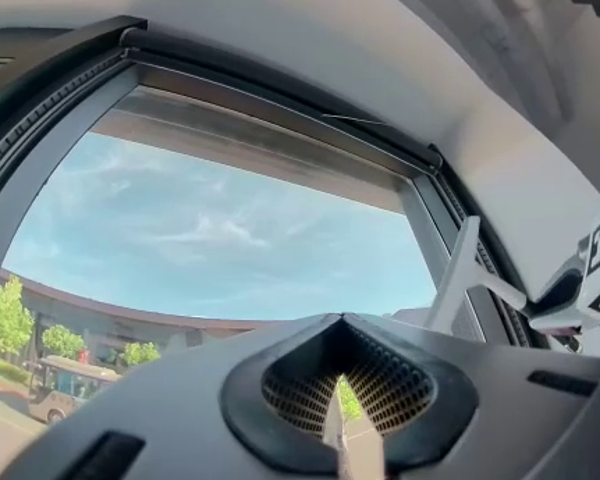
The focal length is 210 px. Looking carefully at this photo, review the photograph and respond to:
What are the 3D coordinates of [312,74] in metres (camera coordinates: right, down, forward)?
(0.014, -0.369, 0.389)

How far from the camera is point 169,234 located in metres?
0.430

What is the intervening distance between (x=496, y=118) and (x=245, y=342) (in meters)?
0.715

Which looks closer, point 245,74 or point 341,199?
point 245,74

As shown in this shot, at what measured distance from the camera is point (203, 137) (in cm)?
44.2

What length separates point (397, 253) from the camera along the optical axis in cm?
63.6

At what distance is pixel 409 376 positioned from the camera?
0.060 metres

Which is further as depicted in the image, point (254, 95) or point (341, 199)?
point (341, 199)

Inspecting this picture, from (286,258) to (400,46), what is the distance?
0.569m

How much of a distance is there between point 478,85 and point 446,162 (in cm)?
25.1

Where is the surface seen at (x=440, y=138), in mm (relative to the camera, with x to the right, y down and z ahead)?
(438, -321, 522)

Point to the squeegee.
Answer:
(460, 277)

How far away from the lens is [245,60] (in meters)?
0.307

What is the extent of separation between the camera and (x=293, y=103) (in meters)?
0.341

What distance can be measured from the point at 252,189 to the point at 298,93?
0.787ft

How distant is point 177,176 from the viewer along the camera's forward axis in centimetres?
43.2

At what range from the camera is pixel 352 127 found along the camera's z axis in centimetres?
39.2

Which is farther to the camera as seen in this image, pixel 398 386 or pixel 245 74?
pixel 245 74
